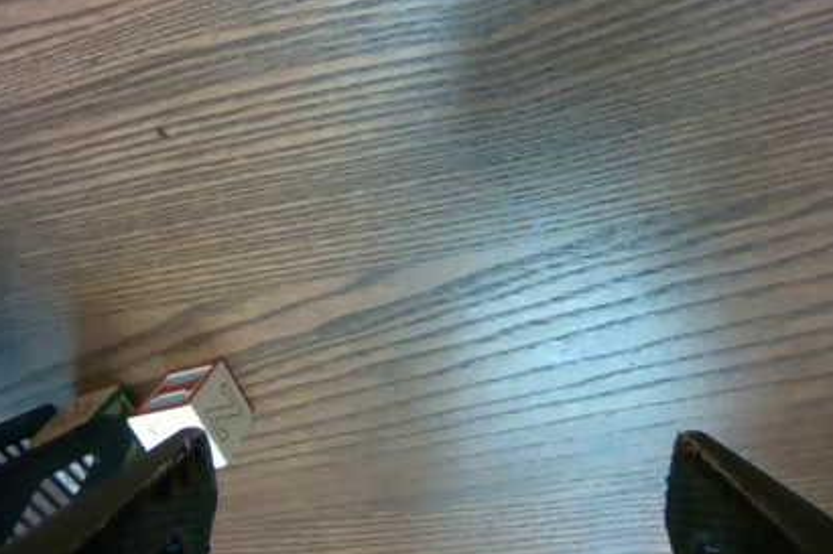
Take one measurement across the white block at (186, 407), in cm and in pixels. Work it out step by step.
Actual span ~ 4.2 cm
Endpoints: (158, 383), (235, 449)
Span in pixels = sqrt((235 - 158)**2 + (449 - 383)**2) = 101 px
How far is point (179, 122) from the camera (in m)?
0.23
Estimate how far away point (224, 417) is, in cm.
25.8
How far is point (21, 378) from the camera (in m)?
0.29
